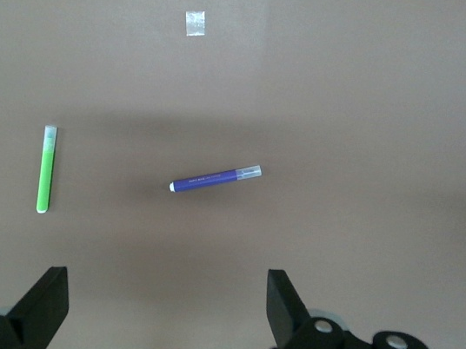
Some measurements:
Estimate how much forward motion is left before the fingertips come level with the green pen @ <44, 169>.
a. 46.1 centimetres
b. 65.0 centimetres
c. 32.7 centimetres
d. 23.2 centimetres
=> c
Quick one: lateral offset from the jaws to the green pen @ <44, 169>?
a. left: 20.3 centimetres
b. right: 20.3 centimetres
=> a
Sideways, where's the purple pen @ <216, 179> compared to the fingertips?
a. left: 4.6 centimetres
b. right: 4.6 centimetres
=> b
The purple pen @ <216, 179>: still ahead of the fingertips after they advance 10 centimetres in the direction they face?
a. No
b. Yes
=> b
